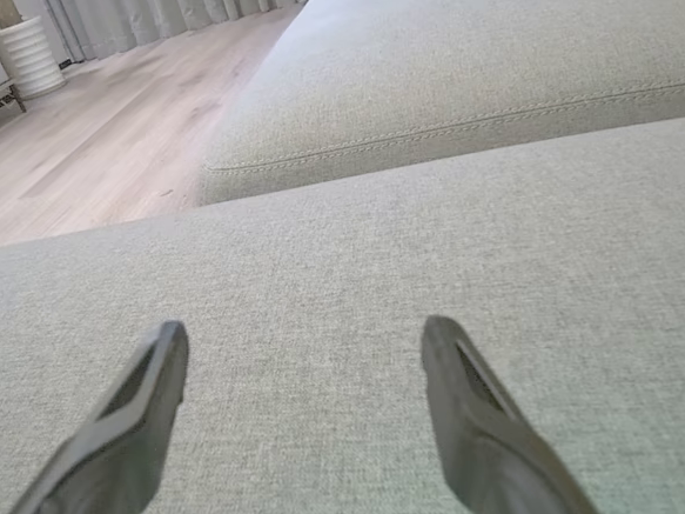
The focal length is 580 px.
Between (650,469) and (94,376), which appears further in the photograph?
(94,376)

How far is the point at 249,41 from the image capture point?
275.1cm

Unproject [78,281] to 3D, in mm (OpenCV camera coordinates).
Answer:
(-142, 13, 300)

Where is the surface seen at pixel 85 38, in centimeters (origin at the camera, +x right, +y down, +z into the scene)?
(-161.2, -137.0, 358.0)

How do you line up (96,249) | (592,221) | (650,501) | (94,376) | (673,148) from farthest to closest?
(96,249) > (673,148) > (592,221) > (94,376) > (650,501)

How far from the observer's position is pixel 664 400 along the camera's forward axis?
158 millimetres

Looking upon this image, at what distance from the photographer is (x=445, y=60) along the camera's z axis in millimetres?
547

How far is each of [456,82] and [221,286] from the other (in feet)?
1.122

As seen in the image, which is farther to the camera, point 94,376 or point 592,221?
point 592,221

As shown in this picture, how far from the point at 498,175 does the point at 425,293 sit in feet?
0.369

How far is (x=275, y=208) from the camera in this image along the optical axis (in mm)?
331

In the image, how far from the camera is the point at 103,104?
2.458 meters

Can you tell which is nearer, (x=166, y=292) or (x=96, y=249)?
(x=166, y=292)

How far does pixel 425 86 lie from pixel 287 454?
0.424 metres

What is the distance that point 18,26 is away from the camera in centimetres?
281.1

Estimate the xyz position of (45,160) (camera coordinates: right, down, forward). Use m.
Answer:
(-1.029, -0.335, 1.949)

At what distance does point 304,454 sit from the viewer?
0.164 metres

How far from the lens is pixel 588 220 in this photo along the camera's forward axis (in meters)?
0.242

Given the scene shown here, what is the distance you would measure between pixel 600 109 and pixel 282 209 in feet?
0.962

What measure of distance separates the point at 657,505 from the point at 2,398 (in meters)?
0.224

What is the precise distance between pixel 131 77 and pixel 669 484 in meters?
3.033

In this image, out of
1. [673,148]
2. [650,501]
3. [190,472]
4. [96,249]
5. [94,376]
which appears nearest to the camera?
[650,501]

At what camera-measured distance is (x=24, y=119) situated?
2628 mm
